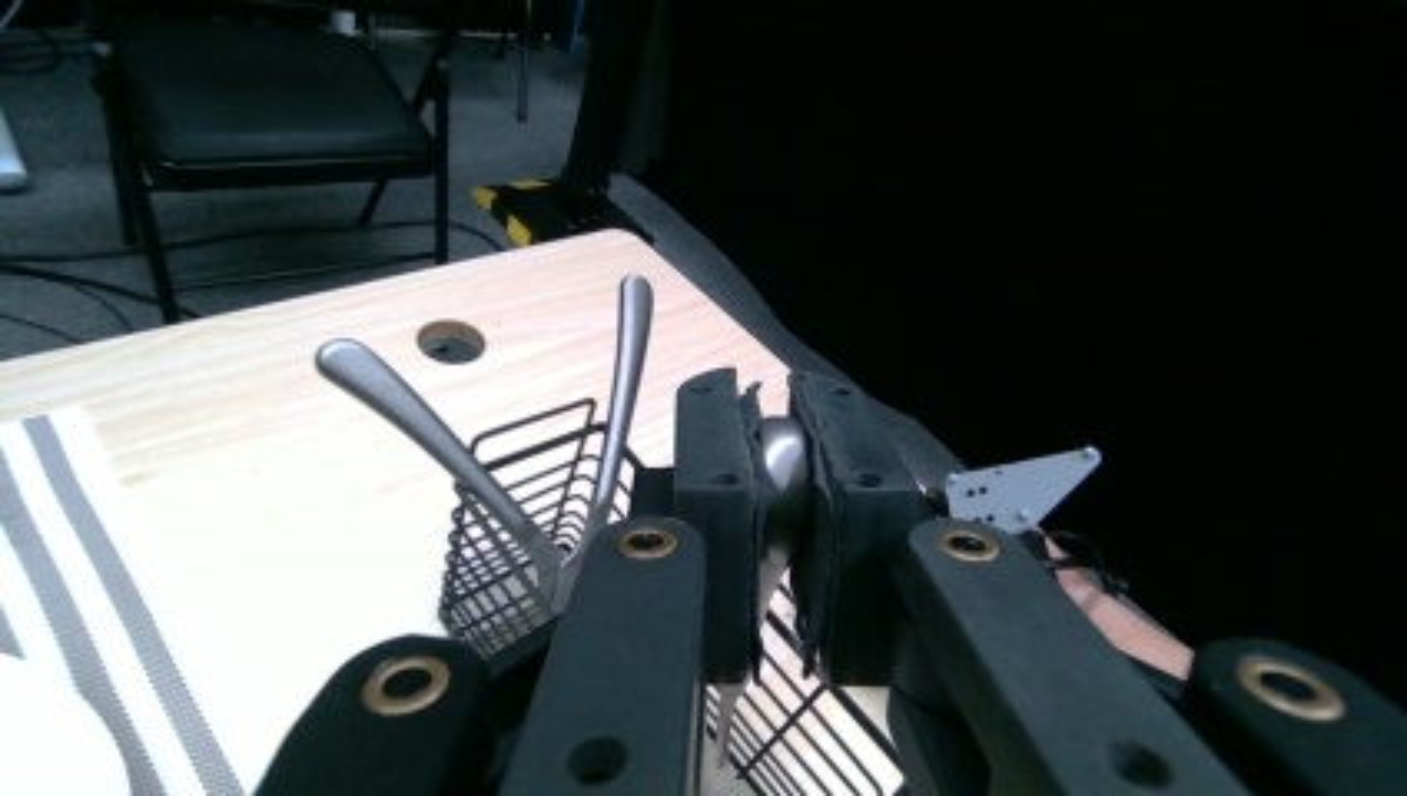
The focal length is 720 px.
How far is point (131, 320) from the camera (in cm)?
125.1
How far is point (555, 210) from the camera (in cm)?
176.1
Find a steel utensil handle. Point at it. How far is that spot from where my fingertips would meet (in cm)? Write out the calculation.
Where the fingertips would meet: at (765, 446), depth ≈ 11.4 cm
Steel utensil handle: at (353, 369), depth ≈ 26.0 cm
Forward = object depth - fingertip depth = 26.0 - 11.4 = 14.6 cm
Right of the fingertips ≈ -13.6 cm
Down from the fingertips ≈ -1.8 cm
Straight-line distance = sqrt(forward^2 + right^2 + down^2) = sqrt(14.6^2 + (-13.6)^2 + (-1.8)^2) = 20.0 cm
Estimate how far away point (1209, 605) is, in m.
1.017
